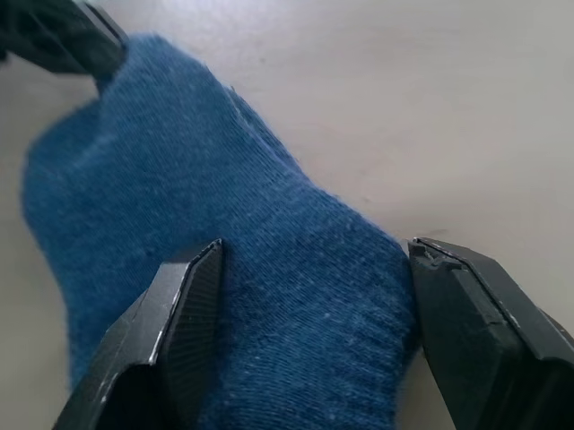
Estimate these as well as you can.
- the fabric at pixel (x=268, y=269) depth value: 9.5 centimeters
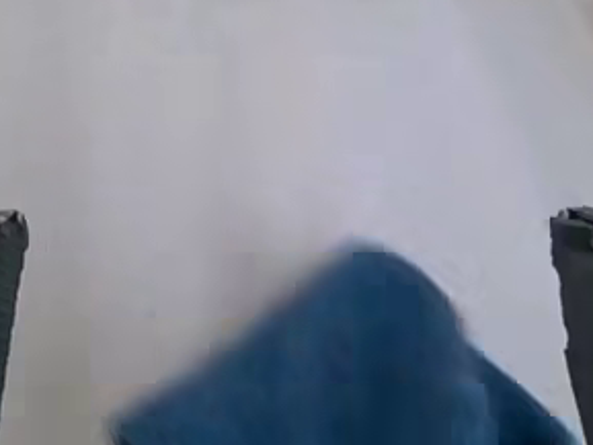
- the surface at (x=583, y=230) depth value: 9.8 centimeters
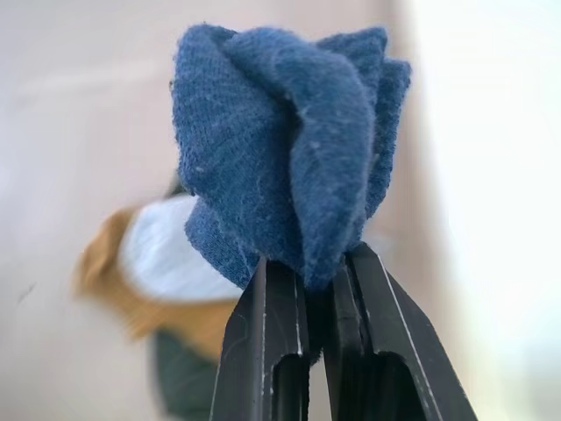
- the surface at (x=382, y=407) depth value: 6.1 centimeters
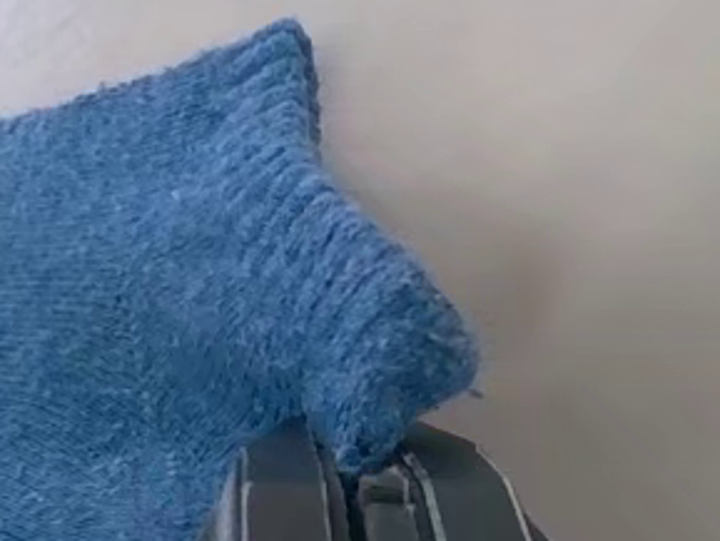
- the surface at (x=407, y=287) depth value: 9.0 centimeters
